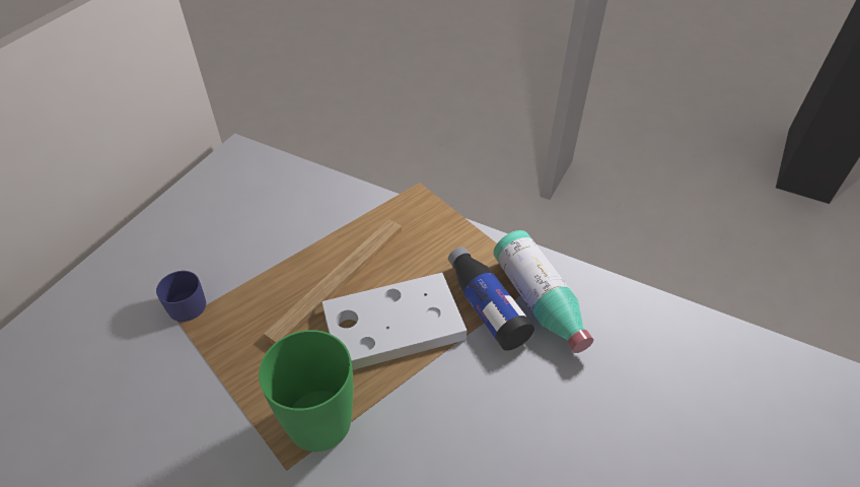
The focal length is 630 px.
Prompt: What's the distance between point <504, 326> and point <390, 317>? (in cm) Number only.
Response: 14.8

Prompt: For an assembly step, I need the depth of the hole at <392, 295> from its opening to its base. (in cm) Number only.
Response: 1.2

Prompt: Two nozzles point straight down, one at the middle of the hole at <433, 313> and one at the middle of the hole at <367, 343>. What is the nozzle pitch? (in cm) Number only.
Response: 9.6

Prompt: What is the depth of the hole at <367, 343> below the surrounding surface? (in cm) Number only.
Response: 0.9

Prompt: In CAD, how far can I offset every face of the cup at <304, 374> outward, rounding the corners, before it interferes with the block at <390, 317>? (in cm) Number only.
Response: 2.7

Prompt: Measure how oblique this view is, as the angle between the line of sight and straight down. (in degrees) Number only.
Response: 43

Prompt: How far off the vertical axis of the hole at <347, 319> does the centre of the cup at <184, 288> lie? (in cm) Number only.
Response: 22.6

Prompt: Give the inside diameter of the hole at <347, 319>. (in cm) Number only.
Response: 2.9

